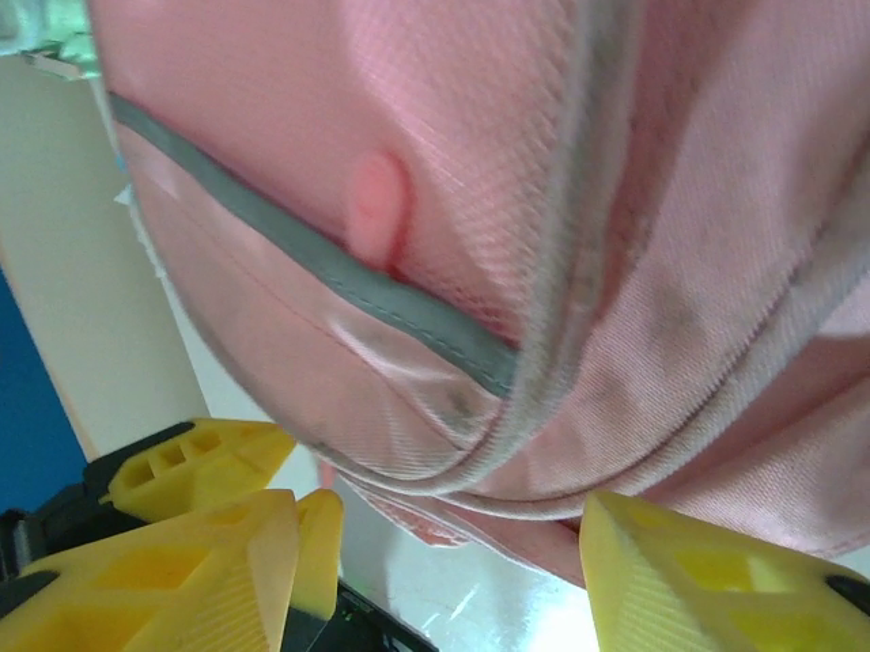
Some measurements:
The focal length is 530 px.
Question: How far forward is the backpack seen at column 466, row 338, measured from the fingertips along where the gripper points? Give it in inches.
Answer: about 1.0 inches

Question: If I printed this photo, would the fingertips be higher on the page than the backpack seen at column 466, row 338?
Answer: no

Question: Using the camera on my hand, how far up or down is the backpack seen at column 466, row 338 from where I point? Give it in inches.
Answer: 0.9 inches up

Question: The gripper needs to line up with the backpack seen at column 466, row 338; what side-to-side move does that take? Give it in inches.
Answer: 0.2 inches to the right

